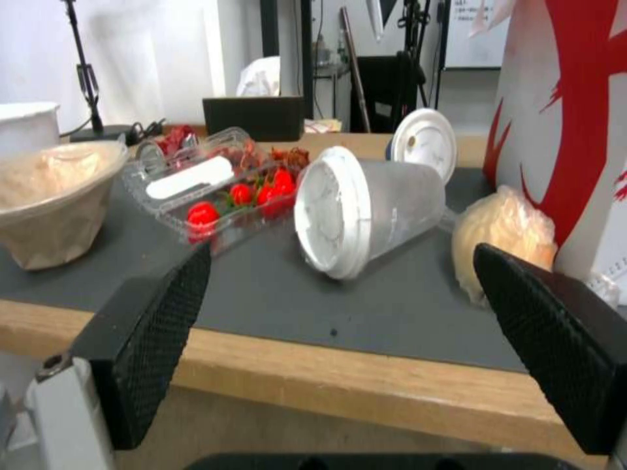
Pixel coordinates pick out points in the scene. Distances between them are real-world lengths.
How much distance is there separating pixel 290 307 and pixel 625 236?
0.258 metres

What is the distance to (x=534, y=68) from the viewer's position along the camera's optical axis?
32.2 cm

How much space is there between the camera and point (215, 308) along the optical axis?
0.270m

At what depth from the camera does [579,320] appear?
0.076 meters

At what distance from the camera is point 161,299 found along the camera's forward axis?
8.4cm

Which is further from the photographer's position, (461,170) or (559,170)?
(461,170)

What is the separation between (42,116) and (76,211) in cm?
32.1

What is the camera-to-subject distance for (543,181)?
0.311m

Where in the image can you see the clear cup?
[366, 209]

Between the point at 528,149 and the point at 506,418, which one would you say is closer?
the point at 506,418

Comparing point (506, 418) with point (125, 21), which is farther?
point (125, 21)

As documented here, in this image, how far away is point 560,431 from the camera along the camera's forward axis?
6.97 inches

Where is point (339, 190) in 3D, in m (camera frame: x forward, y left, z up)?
(0.252, -0.021, 0.027)

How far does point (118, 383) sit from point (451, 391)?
18.8 centimetres

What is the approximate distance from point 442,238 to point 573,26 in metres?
0.180

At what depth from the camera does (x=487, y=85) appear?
8.037 feet

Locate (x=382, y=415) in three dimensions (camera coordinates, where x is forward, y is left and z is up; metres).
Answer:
(0.202, -0.044, -0.086)

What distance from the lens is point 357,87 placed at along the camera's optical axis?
99.34 inches
